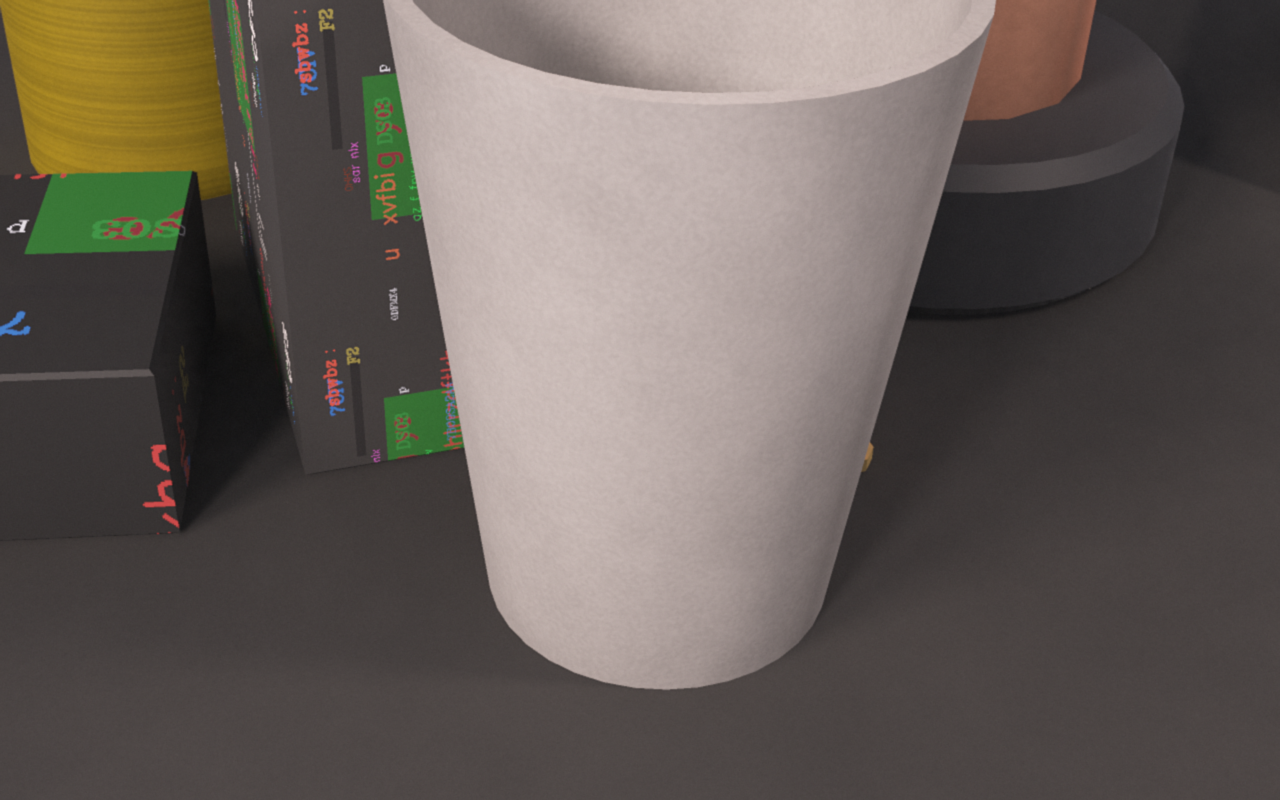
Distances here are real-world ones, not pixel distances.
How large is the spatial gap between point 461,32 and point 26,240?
102mm

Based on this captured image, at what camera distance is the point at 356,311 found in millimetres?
288

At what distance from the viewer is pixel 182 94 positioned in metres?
0.368

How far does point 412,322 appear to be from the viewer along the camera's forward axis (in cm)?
29.3

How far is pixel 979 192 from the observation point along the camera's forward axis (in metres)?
0.334

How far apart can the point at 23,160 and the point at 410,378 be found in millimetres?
151

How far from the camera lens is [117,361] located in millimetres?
272

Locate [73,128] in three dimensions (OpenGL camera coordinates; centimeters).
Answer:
(-12.4, 5.9, -37.3)

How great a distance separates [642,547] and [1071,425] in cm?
11.7

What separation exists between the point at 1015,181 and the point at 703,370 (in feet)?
0.452

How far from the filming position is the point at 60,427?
0.901ft

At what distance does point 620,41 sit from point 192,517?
11.0cm

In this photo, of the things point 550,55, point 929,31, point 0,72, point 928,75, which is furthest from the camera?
point 0,72

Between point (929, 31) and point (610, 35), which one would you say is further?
point (610, 35)

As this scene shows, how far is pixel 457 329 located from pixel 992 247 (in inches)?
5.61

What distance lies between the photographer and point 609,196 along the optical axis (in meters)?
0.203

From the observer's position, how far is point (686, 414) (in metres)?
0.225

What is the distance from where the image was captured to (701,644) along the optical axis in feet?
0.847

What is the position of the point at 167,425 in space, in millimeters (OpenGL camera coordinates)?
(-78, -4, -282)

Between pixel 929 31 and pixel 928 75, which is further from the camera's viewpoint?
pixel 929 31

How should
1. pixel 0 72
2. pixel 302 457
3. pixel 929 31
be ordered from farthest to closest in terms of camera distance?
pixel 0 72
pixel 302 457
pixel 929 31

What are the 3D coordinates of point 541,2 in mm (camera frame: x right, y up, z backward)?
(-15, 60, -259)

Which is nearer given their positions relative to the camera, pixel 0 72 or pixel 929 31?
pixel 929 31
